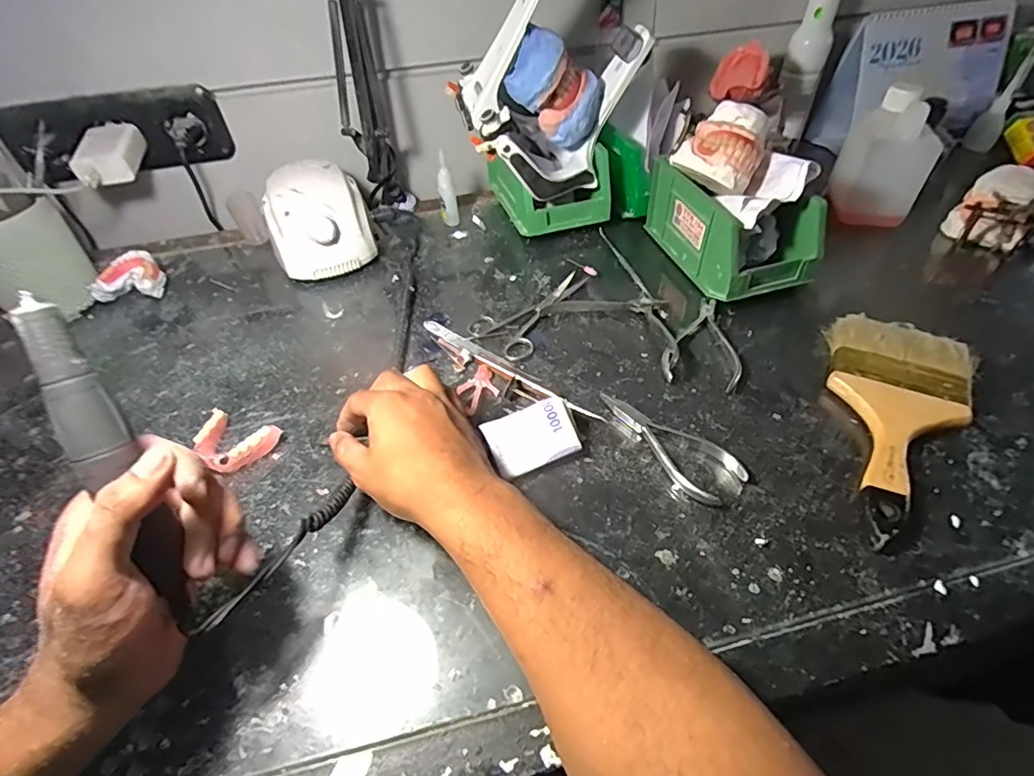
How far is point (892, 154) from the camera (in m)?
0.547
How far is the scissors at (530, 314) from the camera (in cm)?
52.2
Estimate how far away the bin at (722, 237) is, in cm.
54.3
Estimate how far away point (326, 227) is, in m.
0.543
